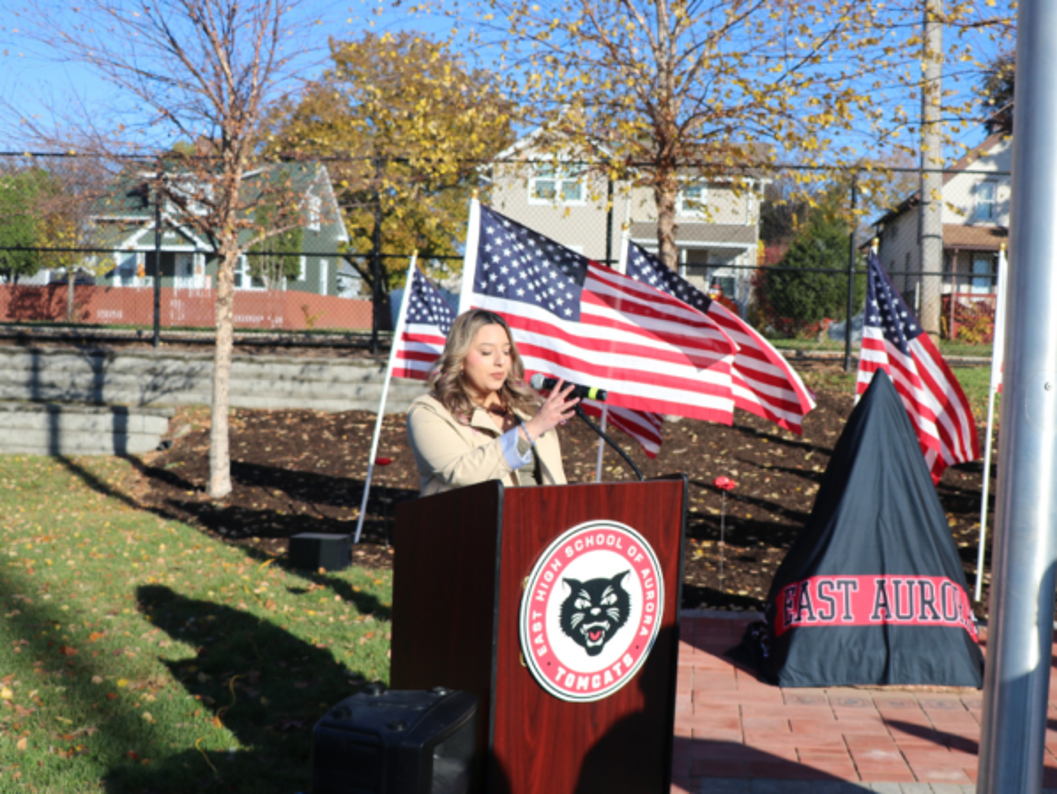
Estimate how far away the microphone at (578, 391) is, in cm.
336.1
